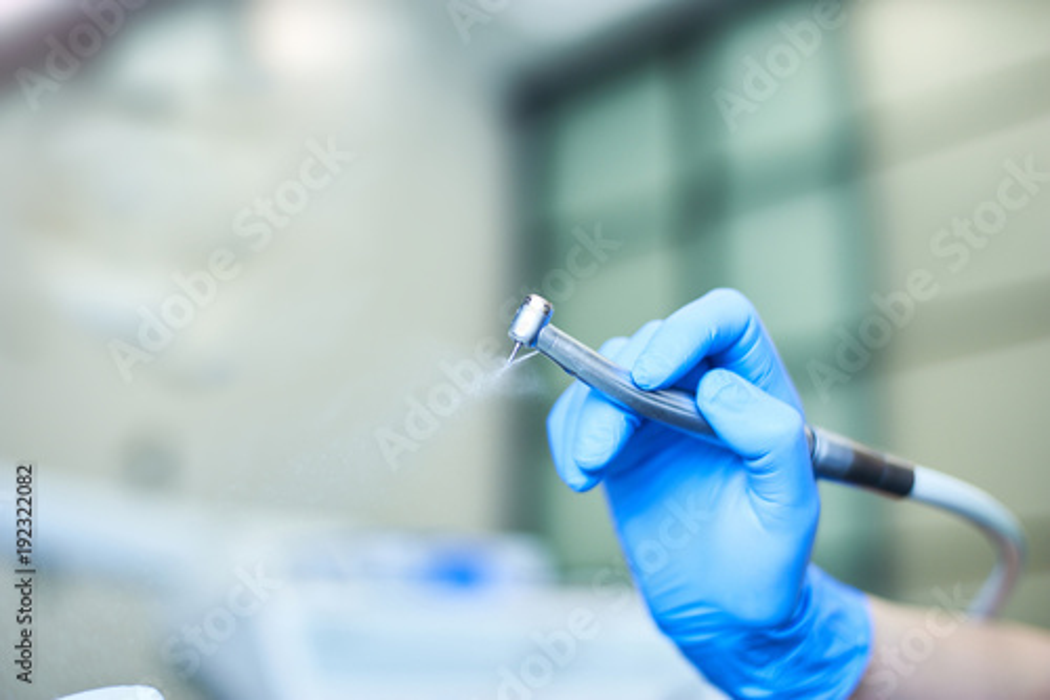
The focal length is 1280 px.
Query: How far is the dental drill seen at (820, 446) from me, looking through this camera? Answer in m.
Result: 0.458 m.
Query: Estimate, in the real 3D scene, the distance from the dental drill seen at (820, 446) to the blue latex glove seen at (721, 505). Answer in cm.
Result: 4.2 cm.
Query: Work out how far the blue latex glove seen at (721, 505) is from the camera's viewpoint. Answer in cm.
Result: 46.8 cm.
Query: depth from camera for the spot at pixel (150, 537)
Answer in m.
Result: 0.580 m.
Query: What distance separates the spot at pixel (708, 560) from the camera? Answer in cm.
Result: 46.9 cm.
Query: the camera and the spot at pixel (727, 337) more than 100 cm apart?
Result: No.
